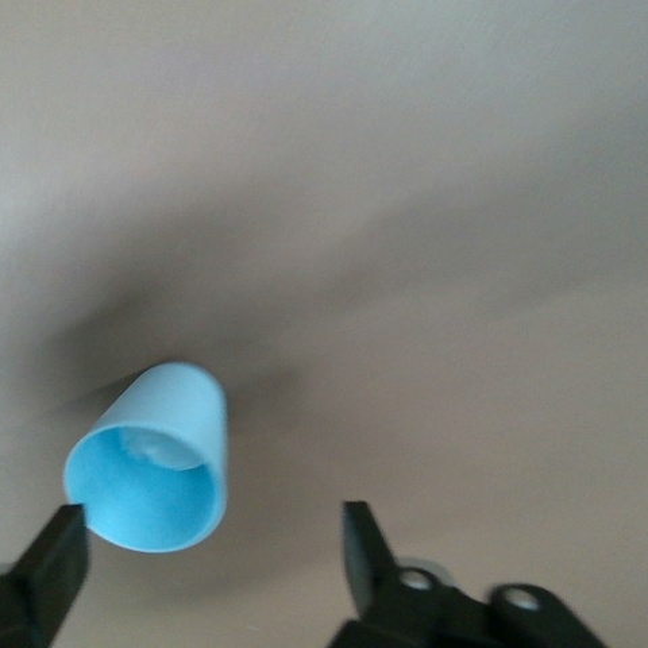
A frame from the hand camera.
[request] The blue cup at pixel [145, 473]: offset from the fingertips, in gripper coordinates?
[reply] 45 millimetres to the left, 31 millimetres down and 110 millimetres forward
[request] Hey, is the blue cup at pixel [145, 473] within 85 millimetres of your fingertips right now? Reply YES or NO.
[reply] NO
